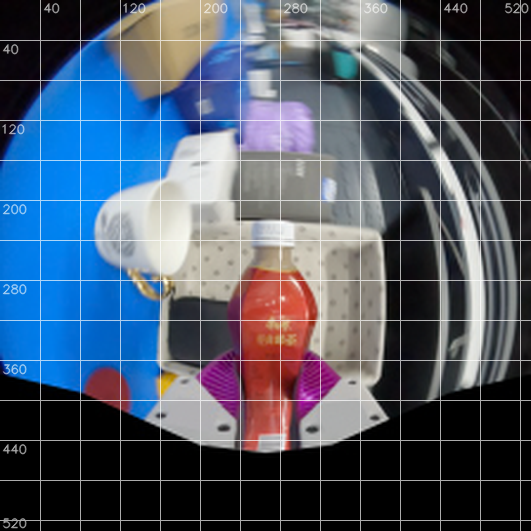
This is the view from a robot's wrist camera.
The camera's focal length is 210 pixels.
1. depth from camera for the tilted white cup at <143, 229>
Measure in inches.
~5.2 inches.
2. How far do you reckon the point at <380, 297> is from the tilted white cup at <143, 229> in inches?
~12.5 inches.
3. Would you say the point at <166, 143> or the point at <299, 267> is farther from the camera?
The point at <299, 267>.
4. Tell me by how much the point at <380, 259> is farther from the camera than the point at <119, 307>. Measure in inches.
~4.0 inches.
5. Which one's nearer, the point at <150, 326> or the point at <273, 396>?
The point at <273, 396>.
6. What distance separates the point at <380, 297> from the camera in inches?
~11.2 inches.
